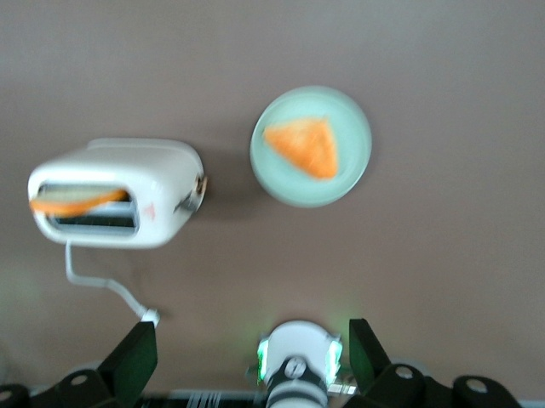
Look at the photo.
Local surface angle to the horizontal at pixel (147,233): 2°
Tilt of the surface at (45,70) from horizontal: 0°
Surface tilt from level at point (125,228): 26°
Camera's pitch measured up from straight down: 24°
